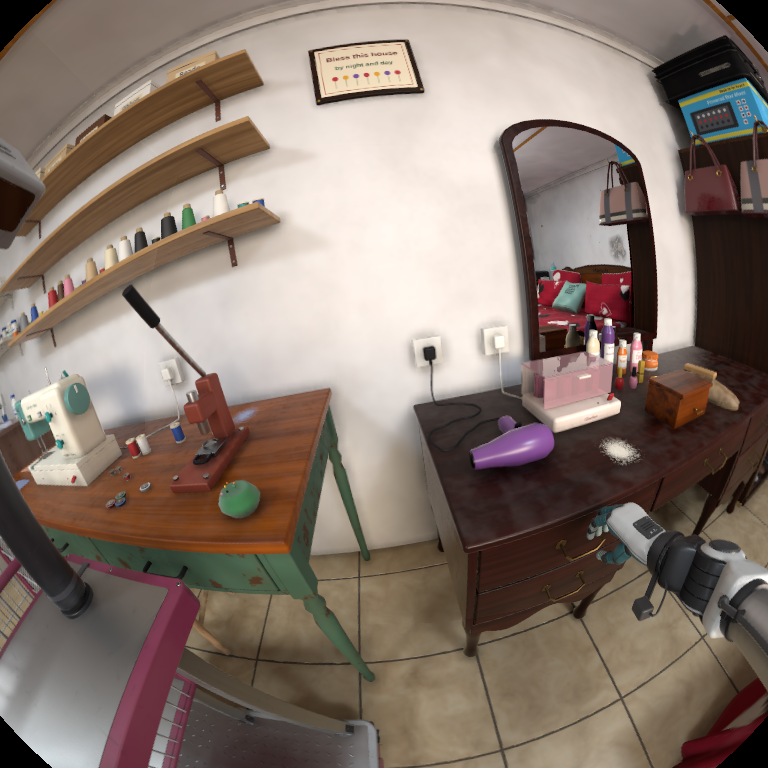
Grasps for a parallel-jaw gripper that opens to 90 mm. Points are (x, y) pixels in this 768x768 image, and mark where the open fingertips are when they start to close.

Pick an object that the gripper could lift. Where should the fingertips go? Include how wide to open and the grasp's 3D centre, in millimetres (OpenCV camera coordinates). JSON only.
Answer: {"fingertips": [[217, 515], [266, 492]], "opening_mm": 89, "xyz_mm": [-220, 186, 414]}

